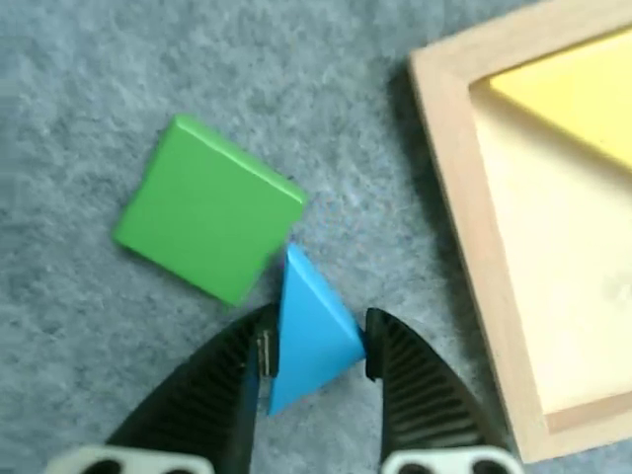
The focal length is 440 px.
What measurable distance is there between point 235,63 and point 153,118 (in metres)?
0.023

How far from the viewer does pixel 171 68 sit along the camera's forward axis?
0.328 ft

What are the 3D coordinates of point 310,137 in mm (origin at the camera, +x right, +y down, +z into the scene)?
(-3, -24, 106)

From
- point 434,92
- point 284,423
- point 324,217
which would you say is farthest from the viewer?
point 284,423

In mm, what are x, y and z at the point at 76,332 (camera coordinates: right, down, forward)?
(-70, 27, 126)

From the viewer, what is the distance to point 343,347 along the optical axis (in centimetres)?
11.1

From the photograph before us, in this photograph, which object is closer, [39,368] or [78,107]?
[78,107]

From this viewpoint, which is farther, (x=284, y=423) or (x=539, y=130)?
(x=284, y=423)

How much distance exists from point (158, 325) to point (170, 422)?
4.8 cm

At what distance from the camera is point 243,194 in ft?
0.331

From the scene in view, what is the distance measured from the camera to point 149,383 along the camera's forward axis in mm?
132

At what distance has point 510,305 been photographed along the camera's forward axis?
11.5 centimetres

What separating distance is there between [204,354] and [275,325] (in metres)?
0.019

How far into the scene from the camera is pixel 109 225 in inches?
4.50

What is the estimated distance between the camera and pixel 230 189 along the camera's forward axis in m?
0.100

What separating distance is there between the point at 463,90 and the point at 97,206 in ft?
0.300

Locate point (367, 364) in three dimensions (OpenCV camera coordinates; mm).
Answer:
(11, 32, 111)

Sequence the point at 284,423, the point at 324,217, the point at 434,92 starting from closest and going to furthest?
the point at 434,92 < the point at 324,217 < the point at 284,423

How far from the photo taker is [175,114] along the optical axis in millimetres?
104

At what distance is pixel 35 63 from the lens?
0.327 feet

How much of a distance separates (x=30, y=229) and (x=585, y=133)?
5.30 inches

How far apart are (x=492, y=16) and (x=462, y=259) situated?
0.055 m
